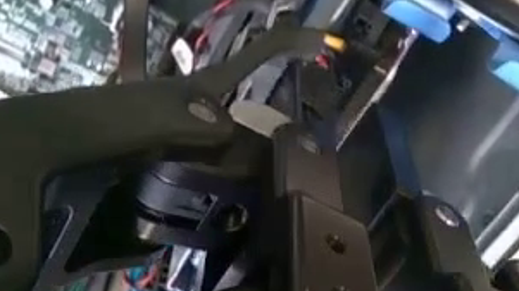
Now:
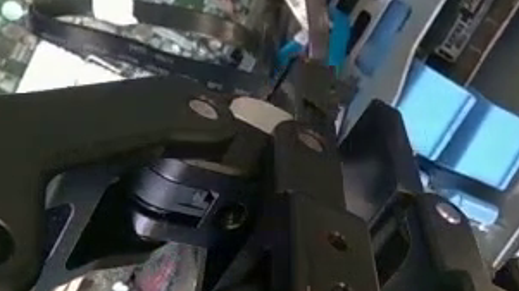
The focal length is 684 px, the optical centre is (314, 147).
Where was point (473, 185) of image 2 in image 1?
out of view
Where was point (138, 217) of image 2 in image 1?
on the gripper
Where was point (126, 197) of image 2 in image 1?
on the gripper
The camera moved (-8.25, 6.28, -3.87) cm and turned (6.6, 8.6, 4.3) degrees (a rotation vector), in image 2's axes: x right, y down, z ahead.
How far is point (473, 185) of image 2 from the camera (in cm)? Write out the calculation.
In image 1: out of view, so can't triangulate
Estimated depth ≈ 24.1 cm
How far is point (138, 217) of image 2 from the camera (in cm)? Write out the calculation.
In image 1: it moves with the camera, so can't triangulate
Estimated depth ≈ 10.4 cm
